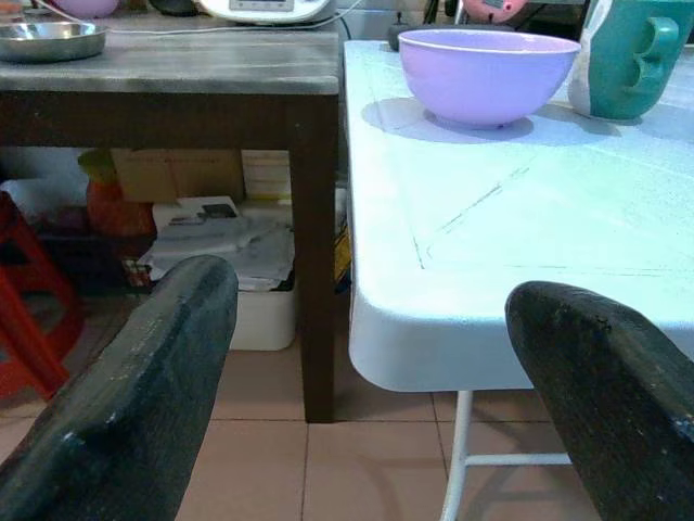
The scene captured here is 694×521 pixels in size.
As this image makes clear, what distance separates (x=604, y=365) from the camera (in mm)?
71

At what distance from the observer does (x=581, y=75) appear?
39.1cm

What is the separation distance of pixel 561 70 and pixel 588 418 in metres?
0.309

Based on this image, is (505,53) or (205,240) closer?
(505,53)

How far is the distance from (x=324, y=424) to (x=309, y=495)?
0.479 ft

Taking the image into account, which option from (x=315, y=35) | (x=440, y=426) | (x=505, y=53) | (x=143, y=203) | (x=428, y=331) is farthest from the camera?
(x=143, y=203)

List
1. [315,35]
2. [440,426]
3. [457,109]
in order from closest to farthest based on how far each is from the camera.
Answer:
[457,109]
[315,35]
[440,426]

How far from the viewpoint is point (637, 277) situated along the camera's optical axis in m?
0.206

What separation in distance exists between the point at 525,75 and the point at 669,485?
302mm

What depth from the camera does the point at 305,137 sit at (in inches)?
22.34

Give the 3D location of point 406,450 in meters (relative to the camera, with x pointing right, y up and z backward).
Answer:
(0.115, -0.388, -0.899)

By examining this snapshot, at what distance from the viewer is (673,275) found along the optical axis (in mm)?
208

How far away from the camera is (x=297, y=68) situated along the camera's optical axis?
1.811 ft

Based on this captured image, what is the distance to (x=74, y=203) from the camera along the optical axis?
1.206 m

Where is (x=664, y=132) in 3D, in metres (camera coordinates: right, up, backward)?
(0.274, 0.111, -0.381)

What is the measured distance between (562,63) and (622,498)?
0.315m

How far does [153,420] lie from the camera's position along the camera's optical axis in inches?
2.43

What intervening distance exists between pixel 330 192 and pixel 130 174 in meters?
0.688

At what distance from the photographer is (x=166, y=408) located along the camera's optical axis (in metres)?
0.065

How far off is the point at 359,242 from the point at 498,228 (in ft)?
0.255

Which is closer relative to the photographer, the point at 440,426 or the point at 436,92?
the point at 436,92

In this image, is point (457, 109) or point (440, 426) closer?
point (457, 109)

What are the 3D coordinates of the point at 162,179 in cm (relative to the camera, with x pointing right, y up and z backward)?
(-46.6, 20.1, -109.4)
